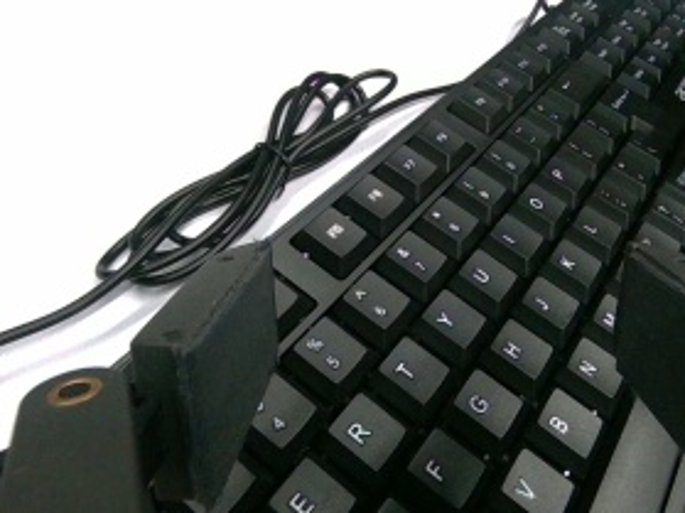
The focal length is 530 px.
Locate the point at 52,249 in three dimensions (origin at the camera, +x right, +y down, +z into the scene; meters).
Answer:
(-0.085, -0.002, 0.168)

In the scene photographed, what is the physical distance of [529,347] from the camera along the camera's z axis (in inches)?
5.47

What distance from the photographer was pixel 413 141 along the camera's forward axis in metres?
0.182

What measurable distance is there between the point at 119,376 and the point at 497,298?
10.5 cm

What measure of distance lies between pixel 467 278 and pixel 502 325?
1.6 cm

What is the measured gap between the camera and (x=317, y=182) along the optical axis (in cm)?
19.4

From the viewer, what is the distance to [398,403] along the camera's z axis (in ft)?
0.425

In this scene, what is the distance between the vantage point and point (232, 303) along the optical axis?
0.081 m

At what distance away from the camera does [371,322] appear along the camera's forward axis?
13.8 centimetres

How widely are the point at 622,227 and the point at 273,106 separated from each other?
0.139 metres

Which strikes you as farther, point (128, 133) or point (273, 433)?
point (128, 133)

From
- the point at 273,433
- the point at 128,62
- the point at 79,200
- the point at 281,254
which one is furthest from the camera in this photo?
the point at 128,62

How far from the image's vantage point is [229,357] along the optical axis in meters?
0.080

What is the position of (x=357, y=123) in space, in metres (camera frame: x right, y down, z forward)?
(0.006, -0.050, 0.201)

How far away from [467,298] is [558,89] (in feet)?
0.372

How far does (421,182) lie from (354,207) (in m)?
0.024

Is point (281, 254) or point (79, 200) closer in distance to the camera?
point (281, 254)

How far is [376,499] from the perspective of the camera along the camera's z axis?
4.67 inches

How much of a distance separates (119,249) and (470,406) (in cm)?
11.1

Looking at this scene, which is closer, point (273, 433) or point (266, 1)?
point (273, 433)

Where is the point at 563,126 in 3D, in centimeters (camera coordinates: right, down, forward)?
(8.5, -5.0, 19.6)

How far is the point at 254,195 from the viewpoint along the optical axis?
0.573 feet

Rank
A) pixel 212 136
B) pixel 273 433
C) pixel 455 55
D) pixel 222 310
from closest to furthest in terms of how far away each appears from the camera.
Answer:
pixel 222 310 < pixel 273 433 < pixel 212 136 < pixel 455 55
